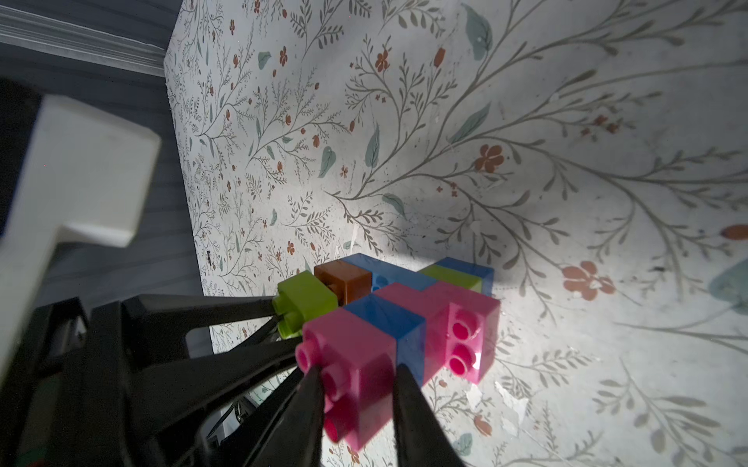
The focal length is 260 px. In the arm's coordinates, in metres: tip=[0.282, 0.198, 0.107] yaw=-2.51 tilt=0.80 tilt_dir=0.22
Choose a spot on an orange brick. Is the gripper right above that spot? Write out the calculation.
Orange brick: pixel (344, 278)
Going straight down, the gripper lands at: (364, 377)
Offset right in the image ≈ -0.047 m
Offset up in the image ≈ 0.014 m
Image right, in the arm's axes = (cos(yaw), sin(yaw)) = (cos(-2.51), sin(-2.51)) = (-0.807, -0.590)
Image up, in the arm's axes = (-sin(yaw), cos(yaw)) = (0.590, -0.807)
Move = offset right × image right + offset up × image up = -0.047 × (-0.807, -0.590) + 0.014 × (0.590, -0.807) = (0.046, 0.016) m
Target = tip + move = (0.282, 0.198) + (0.046, 0.016) = (0.328, 0.214) m
Length of the move = √(0.046² + 0.016²) = 0.049 m
Lined up (within 0.02 m)? 0.049 ≥ 0.02, so no
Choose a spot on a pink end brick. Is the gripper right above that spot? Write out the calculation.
Pink end brick: pixel (355, 357)
Going straight down, the gripper lands at: (364, 377)
Offset right in the image ≈ 0.004 m
Offset up in the image ≈ 0.013 m
Image right, in the arm's axes = (cos(yaw), sin(yaw)) = (cos(-2.51), sin(-2.51)) = (-0.807, -0.590)
Image up, in the arm's axes = (-sin(yaw), cos(yaw)) = (0.590, -0.807)
Move = offset right × image right + offset up × image up = 0.004 × (-0.807, -0.590) + 0.013 × (0.590, -0.807) = (0.004, -0.013) m
Target = tip + move = (0.282, 0.198) + (0.004, -0.013) = (0.286, 0.185) m
Length of the move = √(0.004² + (-0.013)²) = 0.014 m
Lined up (within 0.02 m)? 0.014 < 0.02, so yes
